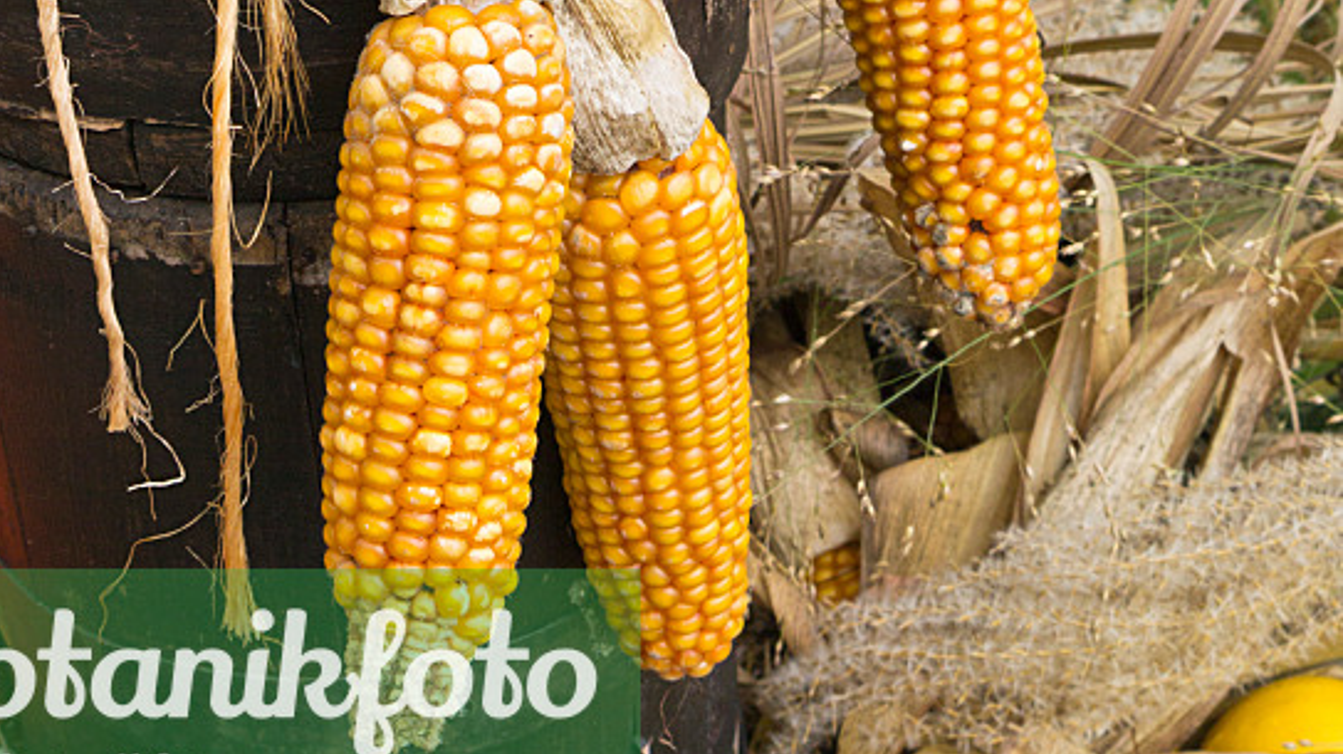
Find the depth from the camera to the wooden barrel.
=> 745 mm
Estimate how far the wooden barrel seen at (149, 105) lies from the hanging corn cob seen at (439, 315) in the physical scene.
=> 121 mm
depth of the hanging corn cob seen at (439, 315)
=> 674 mm
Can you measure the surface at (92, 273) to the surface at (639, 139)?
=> 177 mm
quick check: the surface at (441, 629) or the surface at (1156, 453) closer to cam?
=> the surface at (441, 629)
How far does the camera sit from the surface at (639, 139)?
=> 721 mm
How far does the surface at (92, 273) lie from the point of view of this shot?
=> 792 mm
